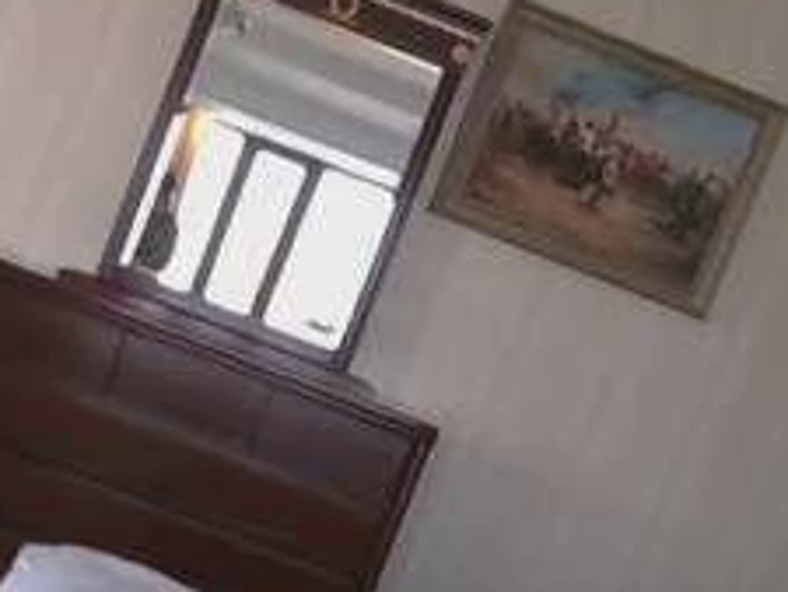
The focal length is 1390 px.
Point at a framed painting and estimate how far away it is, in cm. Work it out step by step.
Position in the image: (614, 159)
Edge pixels: (468, 101), (744, 213)
Apparent size = sqrt((744 - 468)^2 + (213 - 101)^2) = 298 px
Actual size ≈ 80.2 cm
Distance = focal length * actual size / apparent size = 1390 * 80.2 / 298 = 374.1 cm
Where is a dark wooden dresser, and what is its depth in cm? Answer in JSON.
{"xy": [92, 418], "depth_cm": 321.6}
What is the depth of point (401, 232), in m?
3.644
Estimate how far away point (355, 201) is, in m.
3.632
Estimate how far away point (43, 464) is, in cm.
321.7
